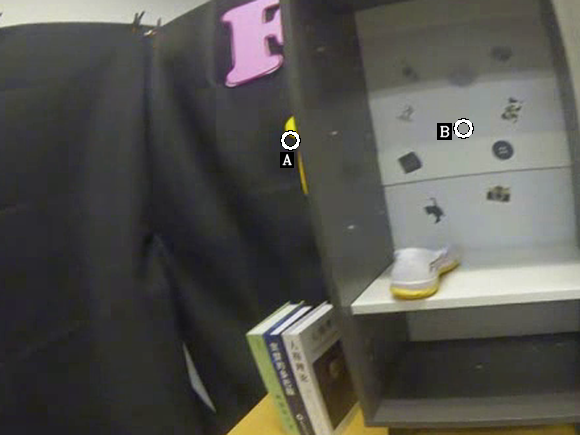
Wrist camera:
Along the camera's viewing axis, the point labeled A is 91.2 centimeters out.
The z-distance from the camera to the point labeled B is 72.6 centimeters.
